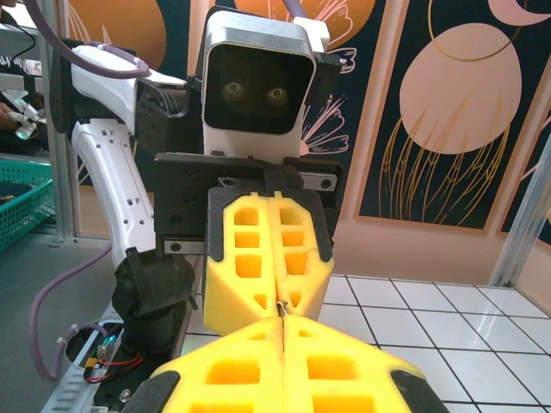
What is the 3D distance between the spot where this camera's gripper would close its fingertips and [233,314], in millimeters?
33

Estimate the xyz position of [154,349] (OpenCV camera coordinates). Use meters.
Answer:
(-0.155, 0.179, 0.434)

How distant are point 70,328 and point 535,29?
3.147 feet

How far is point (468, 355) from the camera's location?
0.537 metres

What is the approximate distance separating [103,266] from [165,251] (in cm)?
52.9

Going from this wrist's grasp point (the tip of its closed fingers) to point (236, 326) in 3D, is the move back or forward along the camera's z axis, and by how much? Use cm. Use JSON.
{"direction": "forward", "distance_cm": 3.0}

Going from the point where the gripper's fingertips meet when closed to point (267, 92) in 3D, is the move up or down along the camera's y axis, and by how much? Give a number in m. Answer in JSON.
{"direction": "up", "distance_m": 0.084}

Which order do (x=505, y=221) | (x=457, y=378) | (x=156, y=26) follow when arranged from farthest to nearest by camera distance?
(x=505, y=221) → (x=156, y=26) → (x=457, y=378)

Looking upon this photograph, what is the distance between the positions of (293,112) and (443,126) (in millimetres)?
663

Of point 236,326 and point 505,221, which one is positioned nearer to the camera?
point 236,326

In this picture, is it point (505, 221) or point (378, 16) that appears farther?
point (505, 221)

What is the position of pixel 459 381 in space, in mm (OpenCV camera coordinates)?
(265, 247, 484)

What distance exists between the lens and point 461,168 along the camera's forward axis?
0.739m

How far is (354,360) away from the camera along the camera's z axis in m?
0.069

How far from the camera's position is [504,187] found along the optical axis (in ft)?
2.495

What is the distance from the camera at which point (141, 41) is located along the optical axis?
0.613 meters

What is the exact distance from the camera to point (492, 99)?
2.270ft

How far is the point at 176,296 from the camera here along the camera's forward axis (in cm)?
40.8

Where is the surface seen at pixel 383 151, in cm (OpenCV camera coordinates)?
(22.8, -12.5, 71.6)

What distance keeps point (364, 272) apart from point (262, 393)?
0.783 metres

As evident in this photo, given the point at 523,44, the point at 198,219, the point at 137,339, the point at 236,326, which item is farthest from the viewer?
the point at 523,44

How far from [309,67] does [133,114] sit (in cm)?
23.2

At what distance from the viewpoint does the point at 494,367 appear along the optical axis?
1.706ft

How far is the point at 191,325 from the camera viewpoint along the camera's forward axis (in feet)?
1.696

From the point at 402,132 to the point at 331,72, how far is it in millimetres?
618

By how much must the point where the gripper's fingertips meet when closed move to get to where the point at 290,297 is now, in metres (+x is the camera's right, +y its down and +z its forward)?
(0.003, -0.003, 0.028)
